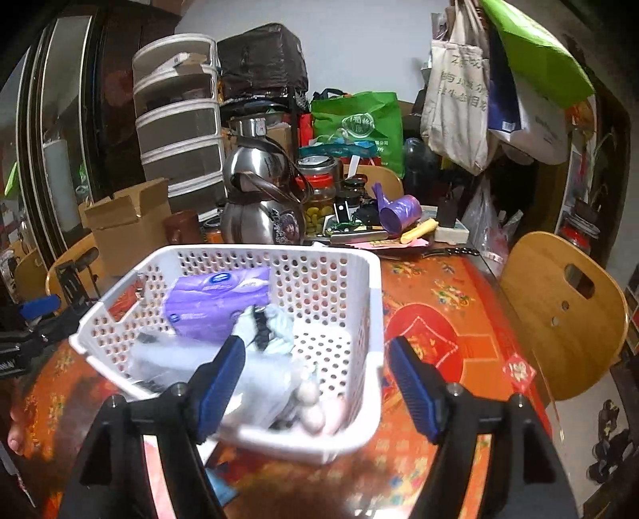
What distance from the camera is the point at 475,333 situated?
297 millimetres

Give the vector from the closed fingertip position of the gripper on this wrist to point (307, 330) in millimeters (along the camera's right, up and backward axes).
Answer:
(-14, -41, -188)

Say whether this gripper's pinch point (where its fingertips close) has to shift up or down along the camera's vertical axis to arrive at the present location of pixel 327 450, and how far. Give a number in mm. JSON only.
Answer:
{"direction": "down", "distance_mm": 51}

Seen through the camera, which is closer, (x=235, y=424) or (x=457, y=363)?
(x=235, y=424)

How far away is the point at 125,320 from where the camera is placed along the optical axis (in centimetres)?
23.4

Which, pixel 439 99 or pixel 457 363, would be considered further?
pixel 439 99

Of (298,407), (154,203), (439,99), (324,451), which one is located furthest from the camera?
(439,99)

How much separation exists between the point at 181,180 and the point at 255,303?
18.33 inches

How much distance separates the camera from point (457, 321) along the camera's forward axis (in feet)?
1.06

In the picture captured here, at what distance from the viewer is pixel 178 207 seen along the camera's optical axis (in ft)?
1.69

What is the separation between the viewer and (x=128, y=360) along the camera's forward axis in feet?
0.76

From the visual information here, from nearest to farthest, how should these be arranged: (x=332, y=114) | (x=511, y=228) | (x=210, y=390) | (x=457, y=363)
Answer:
(x=210, y=390), (x=457, y=363), (x=511, y=228), (x=332, y=114)

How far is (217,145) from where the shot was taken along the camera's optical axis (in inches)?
20.83

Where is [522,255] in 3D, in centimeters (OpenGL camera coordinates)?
(50.9, 4.3, -44.6)

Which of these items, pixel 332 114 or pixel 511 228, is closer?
pixel 511 228

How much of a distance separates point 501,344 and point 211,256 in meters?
0.43

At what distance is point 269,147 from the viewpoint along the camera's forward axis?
35.3 centimetres

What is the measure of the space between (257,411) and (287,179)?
1.118 feet

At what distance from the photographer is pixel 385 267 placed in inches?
18.02

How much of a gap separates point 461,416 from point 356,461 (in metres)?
0.18

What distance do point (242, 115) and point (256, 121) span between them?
0.59 metres

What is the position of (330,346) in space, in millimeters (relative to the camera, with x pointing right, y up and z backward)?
(16, -92, -294)

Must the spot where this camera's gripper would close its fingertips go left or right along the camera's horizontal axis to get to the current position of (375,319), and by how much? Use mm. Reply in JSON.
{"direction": "right", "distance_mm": 42}

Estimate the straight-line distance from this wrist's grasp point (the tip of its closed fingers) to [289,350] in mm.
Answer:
73

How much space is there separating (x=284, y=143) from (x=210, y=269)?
72.9 centimetres

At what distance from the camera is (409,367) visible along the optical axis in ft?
0.30

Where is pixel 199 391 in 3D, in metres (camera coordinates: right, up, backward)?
(-0.042, -0.042, -0.072)
